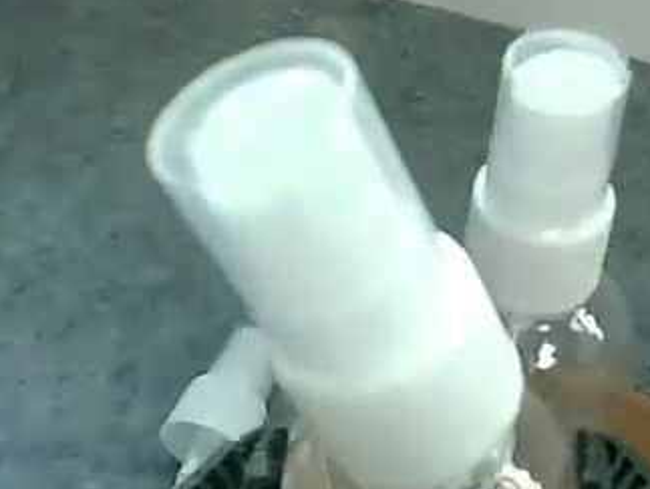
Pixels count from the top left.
Q1. Say the depth of the surface at (31, 109). Report lengths in millimeters. A rough figure will do. Tell me briefly.
A1. 349 mm from the camera.

Q2. Say the depth of the surface at (634, 314). Report lengths in millimeters. A rough figure will do. Tell me briefly.
A2. 261 mm from the camera.

Q3. Say the depth of the surface at (413, 155). Report lengths in millimeters. A rough figure will do. Tell me briefly.
A3. 316 mm from the camera.

Q4. Say the depth of the surface at (157, 200). Report lengths in millimeters. A rough figure will do. Tell me briefly.
A4. 312 mm from the camera.

Q5. Say the depth of the surface at (500, 236). Report lengths in millimeters. A rough figure will do. Tell me briefly.
A5. 134 mm from the camera.

Q6. Say the depth of the surface at (337, 35). Report lengths in millimeters. A rough figure will do. Tell me briefly.
A6. 367 mm from the camera.

